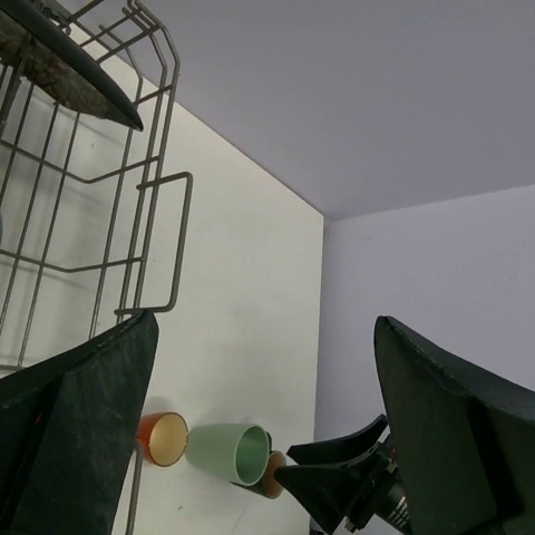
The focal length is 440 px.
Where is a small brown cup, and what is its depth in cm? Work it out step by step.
Pixel: (163, 431)
Edges: (162, 412), (162, 466)
Apparent span = 466 − 412 = 54 px
Real span ≈ 6.4 cm
Depth = focal length × real span ÷ apparent span = 440 × 6.4 ÷ 54 = 52.1 cm
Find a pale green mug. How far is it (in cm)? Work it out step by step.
Pixel: (232, 451)
Edges: (222, 477), (232, 424)
Apparent span = √((232 − 222)² + (477 − 424)²) = 54 px
Real span ≈ 7.0 cm
Depth = focal length × real span ÷ apparent span = 440 × 7.0 ÷ 54 = 57.0 cm
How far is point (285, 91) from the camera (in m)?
0.653
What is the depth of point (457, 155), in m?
0.788
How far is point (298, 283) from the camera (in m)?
0.940
